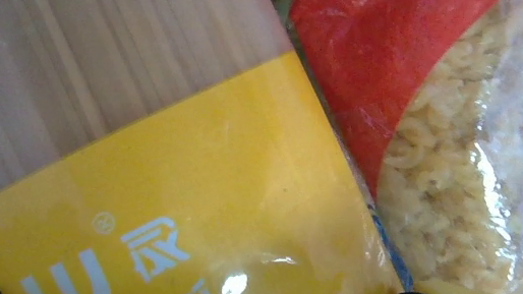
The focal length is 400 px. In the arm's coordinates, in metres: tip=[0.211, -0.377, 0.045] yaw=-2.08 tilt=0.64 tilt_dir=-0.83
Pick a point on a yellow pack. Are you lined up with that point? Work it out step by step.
Yellow pack: pixel (199, 252)
Spot straight below the gripper: (214, 275)
Gap right in the picture ≈ -0.008 m
Gap up in the picture ≈ 0.009 m
Picture right, in the arm's axes = (cos(yaw), sin(yaw)) = (cos(-2.08), sin(-2.08)) = (-0.487, -0.873)
Picture up, in the arm's axes = (-sin(yaw), cos(yaw)) = (0.873, -0.487)
Move = gap right × picture right + gap up × picture up = -0.008 × (-0.487, -0.873) + 0.009 × (0.873, -0.487) = (0.012, 0.003) m
New position = tip + move = (0.211, -0.377) + (0.012, 0.003) = (0.223, -0.374) m
Distance to move = √(0.012² + 0.003²) = 0.012 m
Lined up (within 0.02 m)? 0.012 < 0.02, so yes
